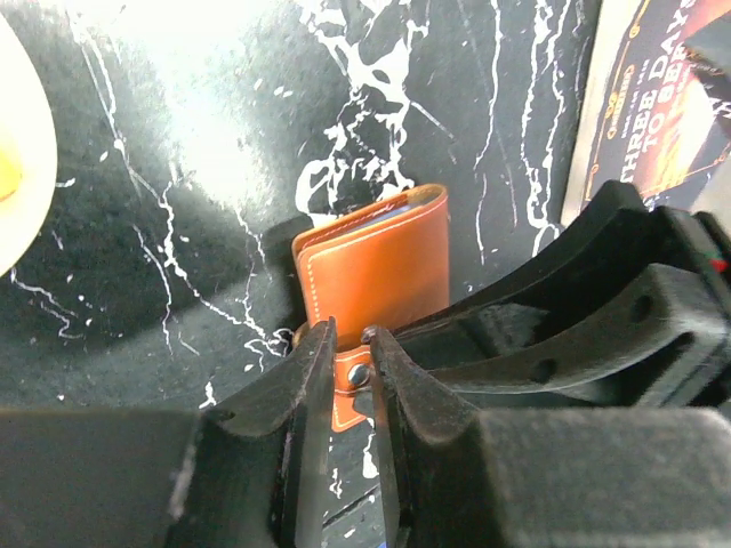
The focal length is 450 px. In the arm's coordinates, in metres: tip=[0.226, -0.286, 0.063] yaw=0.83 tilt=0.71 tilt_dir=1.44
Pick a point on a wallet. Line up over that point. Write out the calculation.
Wallet: pixel (371, 267)
Spot straight below the gripper: (303, 293)
Error right in the image ≈ 0.029 m
Error up in the image ≈ 0.004 m
Image right, in the arm's axes = (cos(yaw), sin(yaw)) = (cos(0.83), sin(0.83)) = (0.675, 0.738)
Image up, in the arm's axes = (-sin(yaw), cos(yaw)) = (-0.738, 0.675)
Move = error right × image right + error up × image up = 0.029 × (0.675, 0.738) + 0.004 × (-0.738, 0.675) = (0.017, 0.024) m
Target = tip + move = (0.226, -0.286) + (0.017, 0.024) = (0.243, -0.262) m
Distance to move = √(0.017² + 0.024²) = 0.029 m
Lined up to begin with (within 0.02 m)? 0.029 ≥ 0.02, so no
